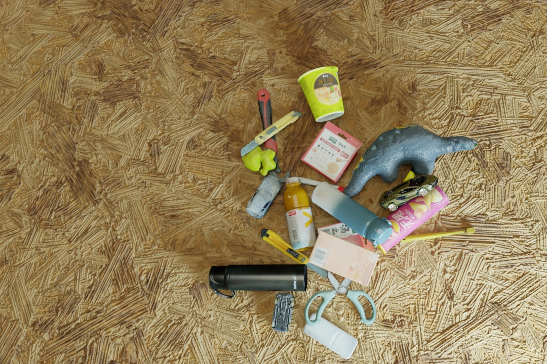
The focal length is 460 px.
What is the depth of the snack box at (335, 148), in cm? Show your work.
Edge pixels: (345, 131), (318, 172)
Real size parallel to the image plane: about 13.0 cm
Size in the image = sqrt((345 - 318)^2 + (172 - 131)^2) = 49 px
Distance = focal length * real size / size in the image = 460 * 13.0 / 49 = 122.0 cm
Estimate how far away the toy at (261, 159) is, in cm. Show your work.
Edge pixels: (243, 162), (275, 162)
Real size parallel to the image plane: about 8.6 cm
Size in the image = 275 - 243 = 32 px
Distance = focal length * real size / size in the image = 460 * 8.6 / 32 = 123.6 cm
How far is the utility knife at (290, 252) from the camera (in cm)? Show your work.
Edge pixels: (261, 231), (327, 275)
Real size parallel to the image plane: about 20.5 cm
Size in the image = sqrt((327 - 261)^2 + (275 - 231)^2) = 79 px
Distance = focal length * real size / size in the image = 460 * 20.5 / 79 = 119.4 cm
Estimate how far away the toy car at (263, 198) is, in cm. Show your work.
Edge pixels: (277, 175), (251, 216)
Real size parallel to the image plane: about 12.7 cm
Size in the image = sqrt((277 - 251)^2 + (216 - 175)^2) = 49 px
Distance = focal length * real size / size in the image = 460 * 12.7 / 49 = 119.2 cm
